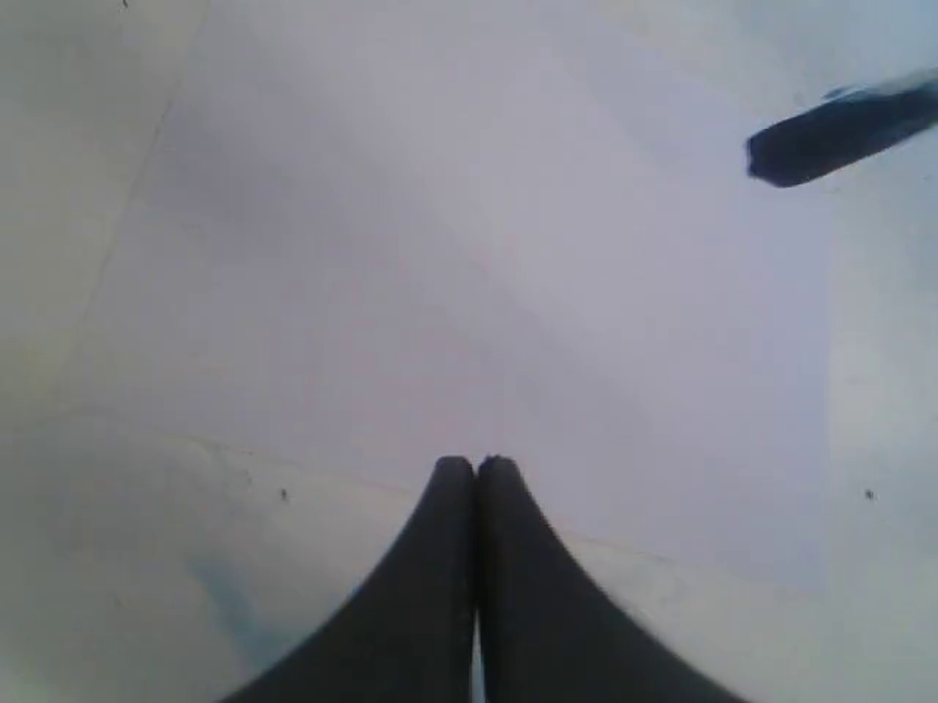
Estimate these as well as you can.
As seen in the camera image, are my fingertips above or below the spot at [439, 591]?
Above.
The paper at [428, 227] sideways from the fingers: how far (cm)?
1.5 centimeters to the left.
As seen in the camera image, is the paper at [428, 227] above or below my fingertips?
Above.
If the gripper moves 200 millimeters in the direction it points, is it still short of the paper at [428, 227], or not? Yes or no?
No.
